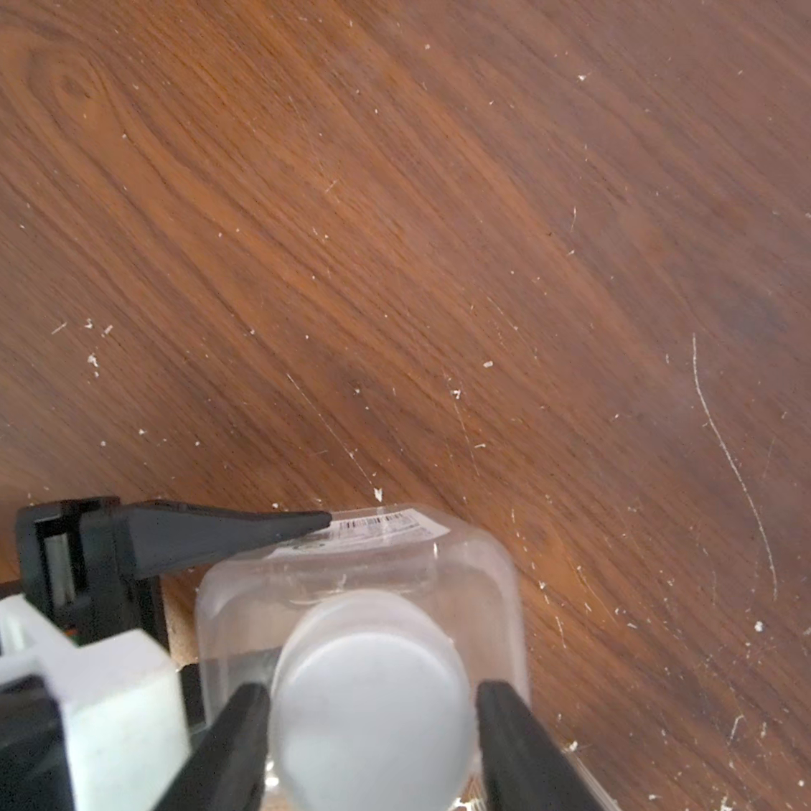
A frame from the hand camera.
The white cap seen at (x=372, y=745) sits 0.3 in from the gripper's fingertips.
